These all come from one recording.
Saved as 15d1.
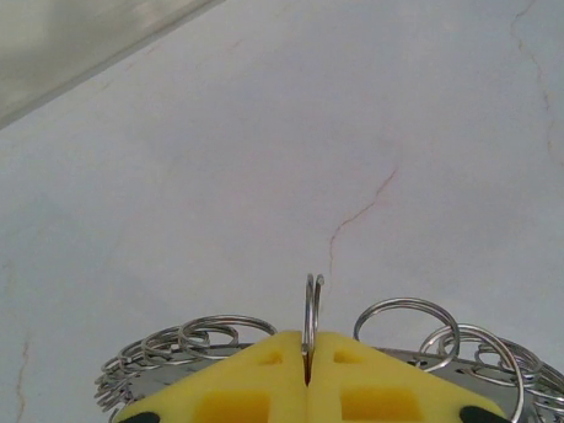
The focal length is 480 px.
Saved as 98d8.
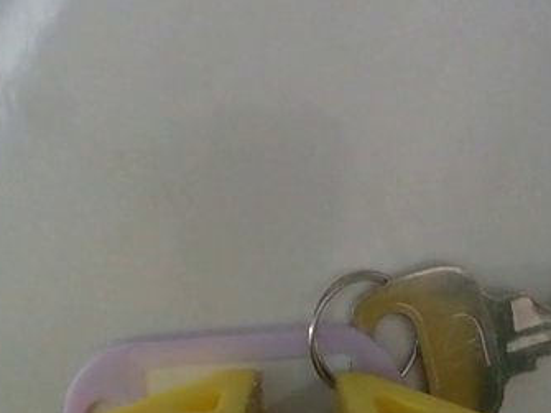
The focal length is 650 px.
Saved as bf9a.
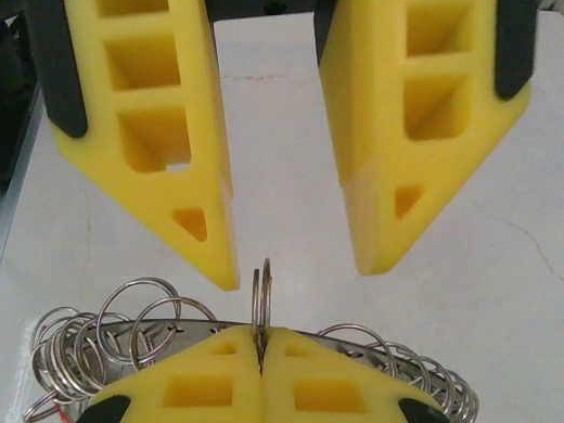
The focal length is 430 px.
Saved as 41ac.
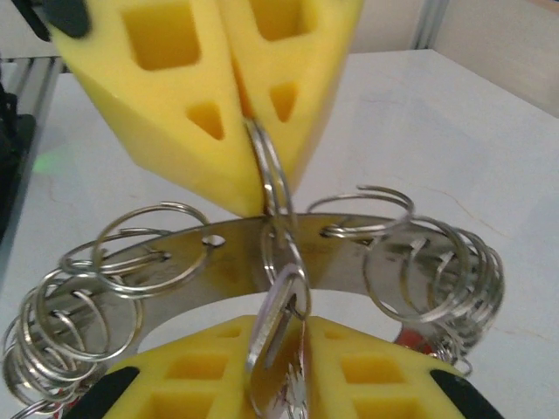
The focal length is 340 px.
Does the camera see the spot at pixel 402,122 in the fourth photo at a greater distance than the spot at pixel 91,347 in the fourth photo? Yes
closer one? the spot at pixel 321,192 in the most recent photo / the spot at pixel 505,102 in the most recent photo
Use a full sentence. Of the spot at pixel 321,192 in the most recent photo and the spot at pixel 505,102 in the most recent photo, the one in front from the camera's view is the spot at pixel 321,192 in the most recent photo.
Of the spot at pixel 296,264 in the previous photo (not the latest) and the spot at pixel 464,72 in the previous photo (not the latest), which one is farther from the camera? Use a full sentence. Of the spot at pixel 464,72 in the previous photo (not the latest) and the spot at pixel 296,264 in the previous photo (not the latest), the one with the larger depth is the spot at pixel 296,264 in the previous photo (not the latest).
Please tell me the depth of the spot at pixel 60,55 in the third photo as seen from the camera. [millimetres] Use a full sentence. Measured from the camera, the spot at pixel 60,55 in the third photo is 62 millimeters away.
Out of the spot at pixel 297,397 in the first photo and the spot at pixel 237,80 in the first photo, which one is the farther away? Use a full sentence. Of the spot at pixel 297,397 in the first photo and the spot at pixel 237,80 in the first photo, the one sitting further away is the spot at pixel 237,80 in the first photo.
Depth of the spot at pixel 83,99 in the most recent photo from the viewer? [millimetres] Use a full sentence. The spot at pixel 83,99 in the most recent photo lies at roughly 470 millimeters from the camera.
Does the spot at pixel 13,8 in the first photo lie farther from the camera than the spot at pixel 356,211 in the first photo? Yes
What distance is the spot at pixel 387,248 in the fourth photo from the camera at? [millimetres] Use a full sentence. Along the camera's viewing axis, the spot at pixel 387,248 in the fourth photo is 96 millimeters out.
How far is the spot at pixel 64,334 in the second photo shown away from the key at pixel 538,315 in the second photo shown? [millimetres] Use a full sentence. The key at pixel 538,315 in the second photo shown lies at a distance from the spot at pixel 64,334 in the second photo shown of about 71 millimeters.
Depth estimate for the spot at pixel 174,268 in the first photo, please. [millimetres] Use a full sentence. Looking through the camera, the spot at pixel 174,268 in the first photo is about 327 millimeters away.
